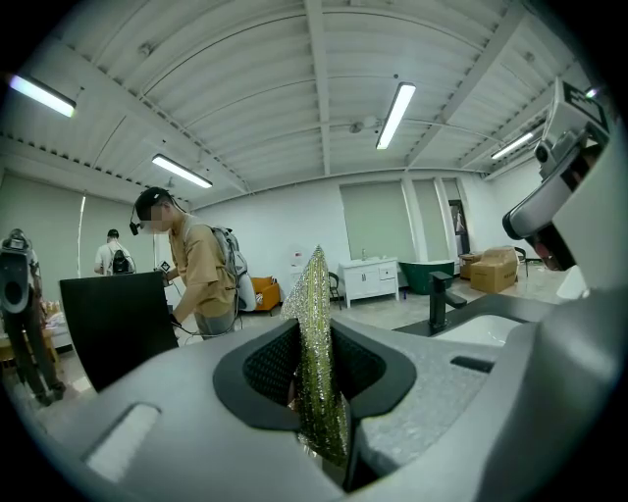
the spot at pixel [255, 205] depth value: 3.34 metres.
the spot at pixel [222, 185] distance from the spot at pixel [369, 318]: 4.07 metres.
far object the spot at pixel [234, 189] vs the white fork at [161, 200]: Not found.
